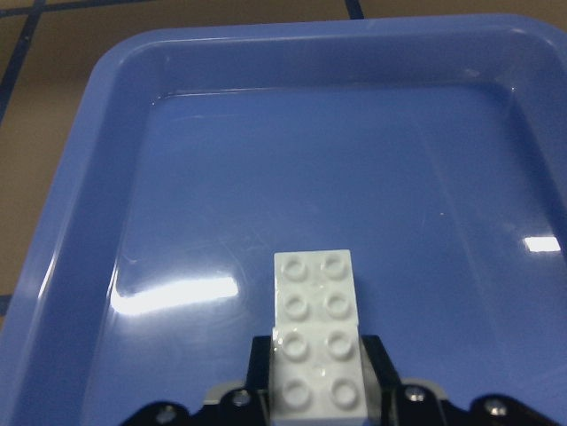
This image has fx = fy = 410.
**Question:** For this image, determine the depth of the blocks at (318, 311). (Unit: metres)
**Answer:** around 0.160 m

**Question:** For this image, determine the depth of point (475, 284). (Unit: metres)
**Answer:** around 0.184 m

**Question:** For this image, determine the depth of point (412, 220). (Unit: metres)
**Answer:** around 0.202 m

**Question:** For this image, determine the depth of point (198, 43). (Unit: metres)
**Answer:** around 0.236 m

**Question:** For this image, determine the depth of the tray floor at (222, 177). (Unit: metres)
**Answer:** around 0.221 m

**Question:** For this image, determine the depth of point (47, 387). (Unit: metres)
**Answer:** around 0.153 m

